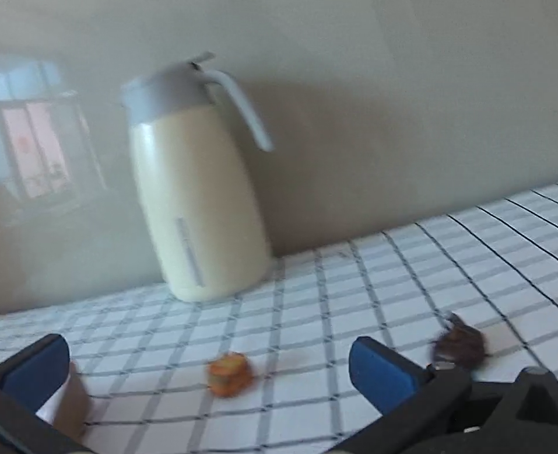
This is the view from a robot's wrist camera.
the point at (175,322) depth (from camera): 449 millimetres
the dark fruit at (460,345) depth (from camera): 249 millimetres
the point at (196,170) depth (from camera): 449 millimetres
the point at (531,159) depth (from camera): 541 millimetres
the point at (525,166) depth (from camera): 543 millimetres
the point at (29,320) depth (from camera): 554 millimetres
